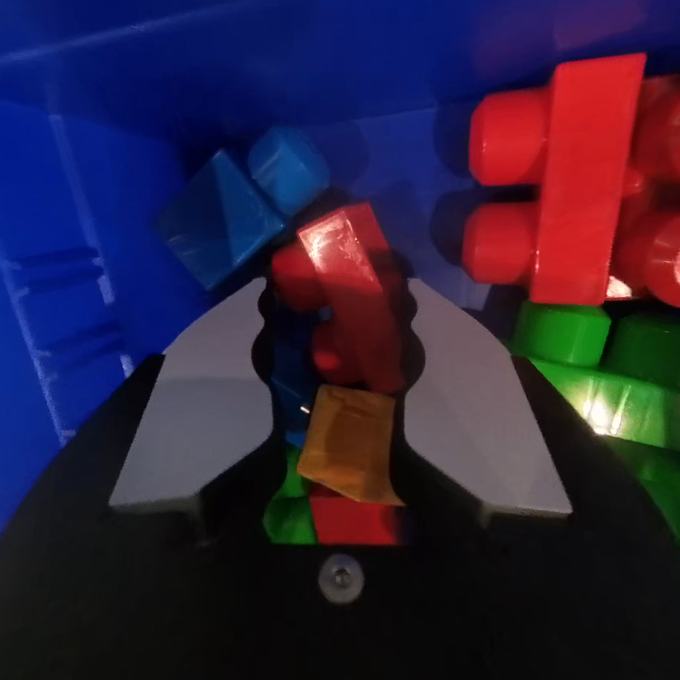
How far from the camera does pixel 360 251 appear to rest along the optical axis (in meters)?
0.117

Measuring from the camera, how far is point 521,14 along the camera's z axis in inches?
2.99

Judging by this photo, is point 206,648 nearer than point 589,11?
Yes

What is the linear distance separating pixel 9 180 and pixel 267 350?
8.0 cm

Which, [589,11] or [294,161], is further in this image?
[294,161]

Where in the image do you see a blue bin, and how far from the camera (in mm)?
(226, 1), 62 mm

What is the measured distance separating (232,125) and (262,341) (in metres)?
0.083

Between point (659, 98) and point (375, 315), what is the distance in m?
0.096

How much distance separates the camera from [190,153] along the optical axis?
15.1 cm

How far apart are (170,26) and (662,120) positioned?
0.381ft

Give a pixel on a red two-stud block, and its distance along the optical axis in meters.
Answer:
(350,288), 0.123 meters

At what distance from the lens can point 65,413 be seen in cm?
11.4

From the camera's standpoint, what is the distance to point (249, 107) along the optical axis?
0.115 metres

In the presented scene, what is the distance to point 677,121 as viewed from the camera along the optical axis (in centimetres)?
9.0

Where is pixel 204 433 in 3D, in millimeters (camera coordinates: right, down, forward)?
(-26, 17, 75)

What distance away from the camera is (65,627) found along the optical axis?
5.1 cm

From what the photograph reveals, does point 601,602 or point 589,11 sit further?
point 589,11

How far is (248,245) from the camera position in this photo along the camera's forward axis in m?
0.124

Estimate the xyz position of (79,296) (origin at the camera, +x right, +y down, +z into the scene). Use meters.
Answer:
(-0.080, -0.014, 0.116)
